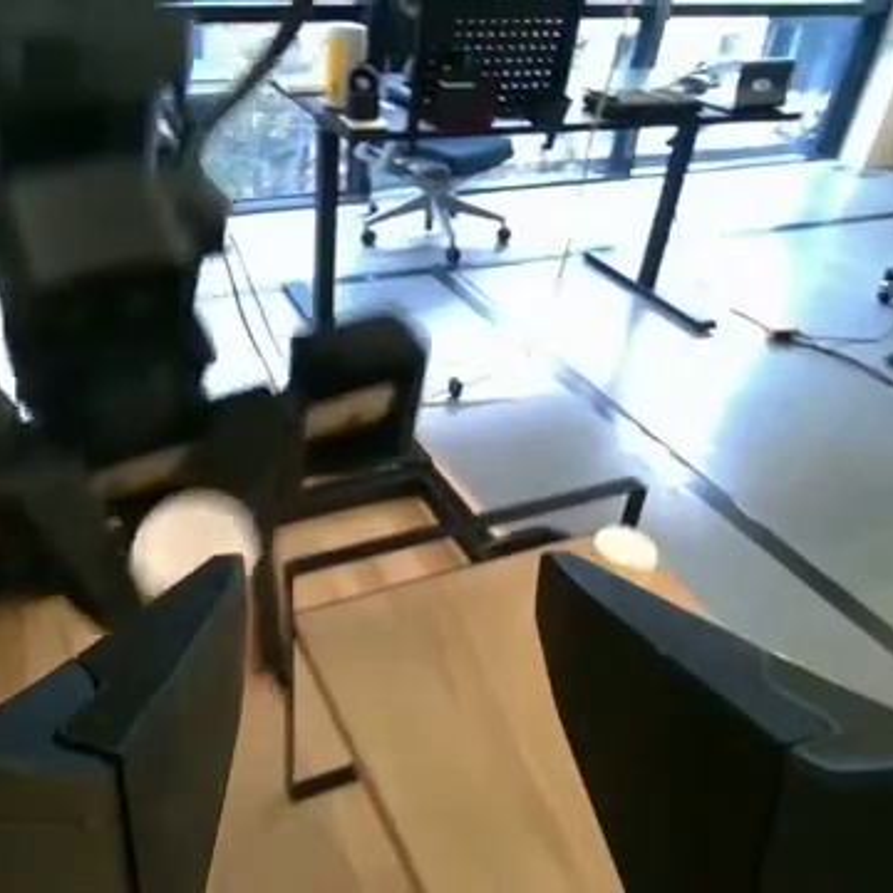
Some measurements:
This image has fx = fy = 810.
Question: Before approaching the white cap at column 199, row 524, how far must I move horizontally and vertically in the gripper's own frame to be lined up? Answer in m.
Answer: left 0.045 m; down 0.039 m

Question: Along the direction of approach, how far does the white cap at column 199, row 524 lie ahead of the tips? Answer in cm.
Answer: about 9.7 cm

